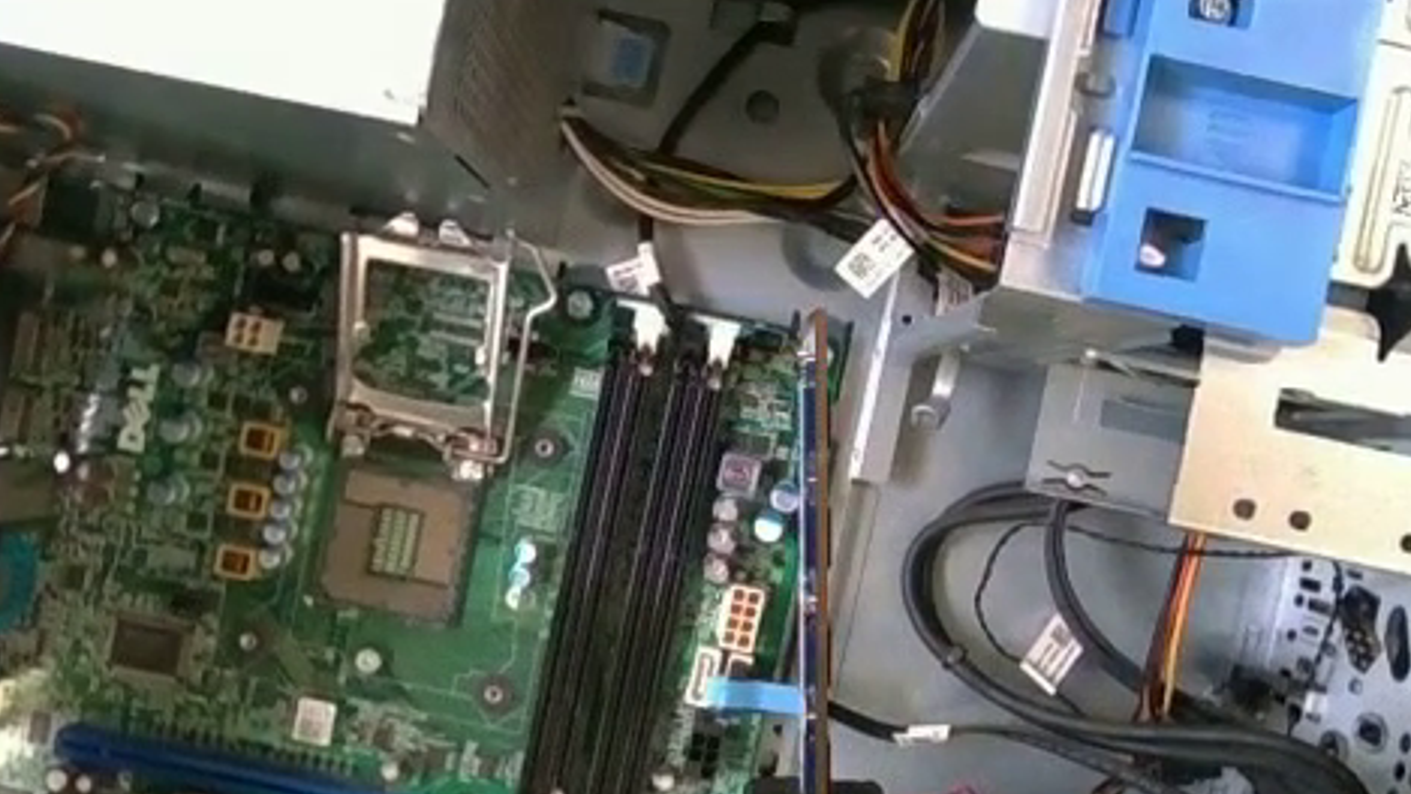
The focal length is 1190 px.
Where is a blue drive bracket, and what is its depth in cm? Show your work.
Pixel: (1244, 7)
Edge pixels: (1100, 54), (1362, 109)
Size in pixels = sqrt((1362 - 1100)^2 + (109 - 54)^2) = 268 px
True size: about 4.4 cm
Distance = focal length * true size / size in pixels = 1190 * 4.4 / 268 = 19.5 cm
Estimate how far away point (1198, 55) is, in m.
0.196
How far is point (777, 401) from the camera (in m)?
0.354
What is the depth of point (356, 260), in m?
0.328
